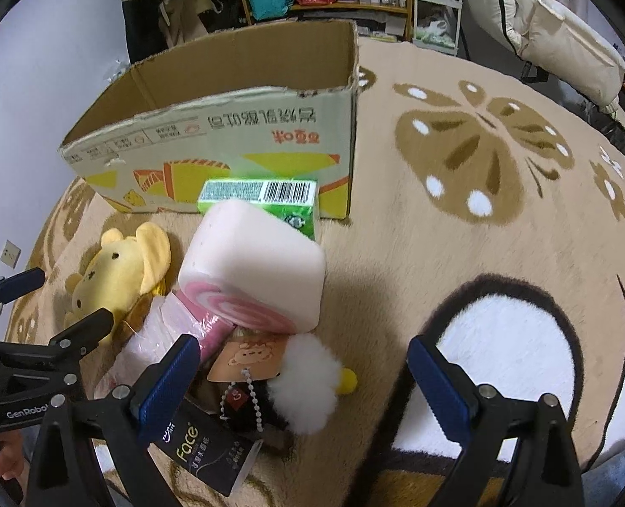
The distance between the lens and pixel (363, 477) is 11.3cm.
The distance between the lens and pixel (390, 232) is 18.9cm.
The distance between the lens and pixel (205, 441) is 11.0cm.
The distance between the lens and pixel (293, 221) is 15.0cm.
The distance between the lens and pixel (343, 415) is 13.4cm.
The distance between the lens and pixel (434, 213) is 19.4cm.
